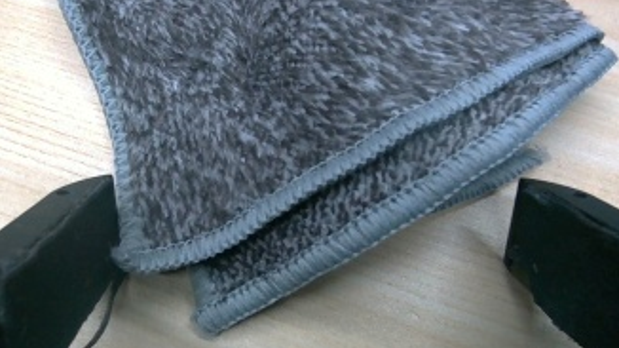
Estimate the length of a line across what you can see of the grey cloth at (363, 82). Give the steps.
Actual span: about 12.2 cm
Opposite edges: (113, 139), (598, 30)
Span in pixels = sqrt((598 - 113)^2 + (139 - 30)^2) = 497 px
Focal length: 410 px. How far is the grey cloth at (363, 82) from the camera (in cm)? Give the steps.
Depth = focal length * actual span / span in pixels = 410 * 12.2 / 497 = 10.1 cm
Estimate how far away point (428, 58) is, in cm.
8.8
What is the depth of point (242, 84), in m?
0.09
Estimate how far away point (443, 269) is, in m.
0.10
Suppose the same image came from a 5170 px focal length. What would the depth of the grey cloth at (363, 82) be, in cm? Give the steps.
Depth = focal length * actual span / span in pixels = 5170 * 12.2 / 497 = 126.9 cm
